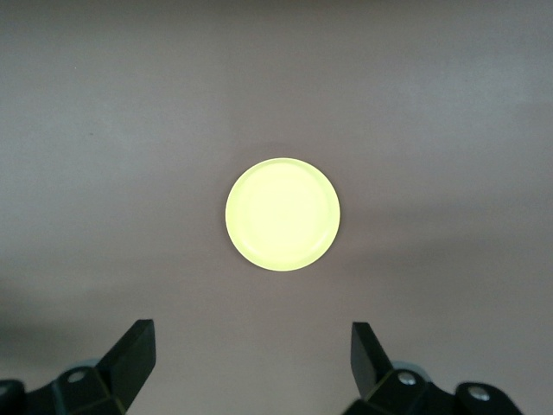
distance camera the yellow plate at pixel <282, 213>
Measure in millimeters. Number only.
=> 548
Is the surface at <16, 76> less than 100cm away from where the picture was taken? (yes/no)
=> Yes.
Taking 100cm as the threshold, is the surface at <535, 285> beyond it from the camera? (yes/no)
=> No.
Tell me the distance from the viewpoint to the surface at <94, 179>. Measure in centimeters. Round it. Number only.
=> 54
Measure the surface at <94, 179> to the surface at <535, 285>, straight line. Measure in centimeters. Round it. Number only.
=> 77
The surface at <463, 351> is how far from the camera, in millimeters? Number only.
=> 592
